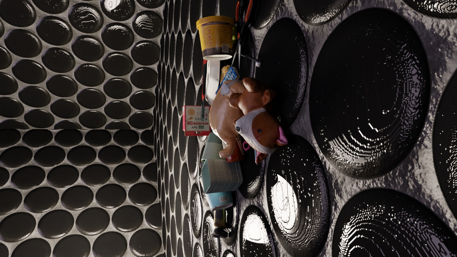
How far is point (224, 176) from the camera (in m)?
0.990
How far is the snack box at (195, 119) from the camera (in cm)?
137.4
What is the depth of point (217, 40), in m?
0.967
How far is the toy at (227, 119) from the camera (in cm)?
93.8
